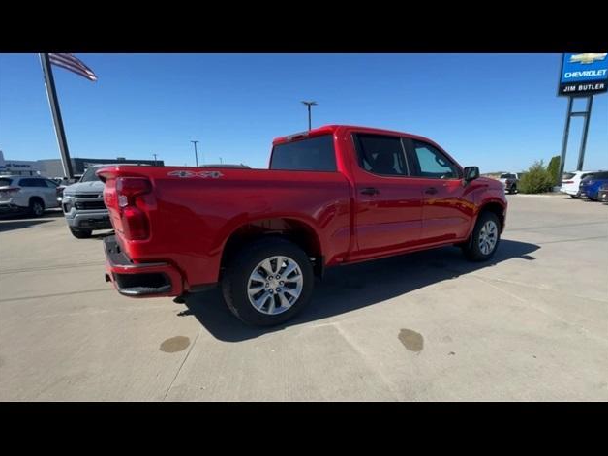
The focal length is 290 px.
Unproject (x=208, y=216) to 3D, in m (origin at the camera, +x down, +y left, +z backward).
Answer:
(-0.10, 0.78, -2.35)

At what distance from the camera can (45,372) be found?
221 cm

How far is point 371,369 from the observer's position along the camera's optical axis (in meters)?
2.17

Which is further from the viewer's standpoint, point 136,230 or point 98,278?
point 98,278

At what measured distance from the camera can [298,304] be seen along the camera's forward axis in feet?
9.67

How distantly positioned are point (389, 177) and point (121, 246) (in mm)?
2931

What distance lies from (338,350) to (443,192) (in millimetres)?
2805

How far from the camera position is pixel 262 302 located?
9.03ft

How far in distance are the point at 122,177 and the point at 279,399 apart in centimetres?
191

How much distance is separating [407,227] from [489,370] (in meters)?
1.89

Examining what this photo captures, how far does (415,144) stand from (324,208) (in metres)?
1.90

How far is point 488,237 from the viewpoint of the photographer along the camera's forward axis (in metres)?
4.87

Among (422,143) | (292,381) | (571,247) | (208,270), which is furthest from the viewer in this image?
(571,247)

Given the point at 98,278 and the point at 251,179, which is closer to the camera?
the point at 251,179

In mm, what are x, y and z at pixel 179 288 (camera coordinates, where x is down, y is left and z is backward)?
(499, 1036, -2382)

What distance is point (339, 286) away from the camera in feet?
12.9

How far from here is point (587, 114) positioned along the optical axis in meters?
23.4

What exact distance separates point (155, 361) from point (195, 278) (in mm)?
721

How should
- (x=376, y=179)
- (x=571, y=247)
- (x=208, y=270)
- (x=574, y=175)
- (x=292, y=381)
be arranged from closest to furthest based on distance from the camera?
1. (x=292, y=381)
2. (x=208, y=270)
3. (x=376, y=179)
4. (x=571, y=247)
5. (x=574, y=175)

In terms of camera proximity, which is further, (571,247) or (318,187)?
(571,247)

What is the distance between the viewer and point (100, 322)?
3.02 m

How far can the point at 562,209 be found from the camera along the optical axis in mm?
12619

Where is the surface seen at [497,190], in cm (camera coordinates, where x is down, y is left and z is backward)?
(-65, -332, -491)
